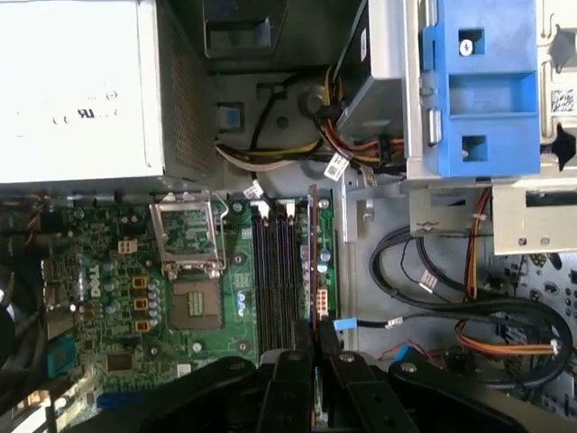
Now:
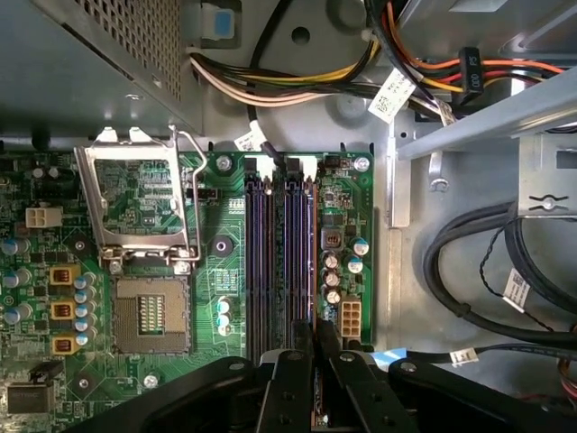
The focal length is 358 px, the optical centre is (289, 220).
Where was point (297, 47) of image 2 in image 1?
[281, 129]
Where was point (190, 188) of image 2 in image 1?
[218, 225]
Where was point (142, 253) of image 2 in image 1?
[189, 266]
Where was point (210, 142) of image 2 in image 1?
[227, 193]
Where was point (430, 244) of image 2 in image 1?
[373, 251]
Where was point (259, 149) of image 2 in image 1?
[259, 197]
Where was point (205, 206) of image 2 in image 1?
[227, 234]
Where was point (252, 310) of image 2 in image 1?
[260, 299]
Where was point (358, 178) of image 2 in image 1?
[322, 212]
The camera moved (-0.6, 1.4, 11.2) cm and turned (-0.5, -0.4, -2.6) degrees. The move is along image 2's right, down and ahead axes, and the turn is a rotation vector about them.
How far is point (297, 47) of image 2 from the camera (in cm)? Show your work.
Match in image 1: (281, 129)
Lens distortion: small
With the camera's turn undone = (281, 129) rotated by (0.5, 0.4, 2.6) degrees = (288, 125)
Shift in y = 125 − 47 = 78 px
Pixels from centre = 125 − 220 = -95 px
Depth = (focal length × move down − pixels from centre × move ahead) ÷ shift = (358 × 1.4 − (-95) × 11.2) ÷ 78 = (501.2 − (-1064)) ÷ 78 = 1565.2 ÷ 78 = 20.1 cm
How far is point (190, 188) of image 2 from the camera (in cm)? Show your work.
Match in image 1: (218, 225)
Lens distortion: small
With the camera's turn undone = (218, 225) rotated by (0.5, 0.4, 2.6) degrees = (221, 219)
Shift in x = 221 − 190 = 31 px
Pixels from centre = 221 − 289 = -68 px
Depth = (focal length × move right − pixels from centre × move ahead) ÷ shift = (358 × (-0.6) − (-68) × 11.2) ÷ 31 = (-214.8 − (-761.6)) ÷ 31 = 546.8 ÷ 31 = 17.6 cm
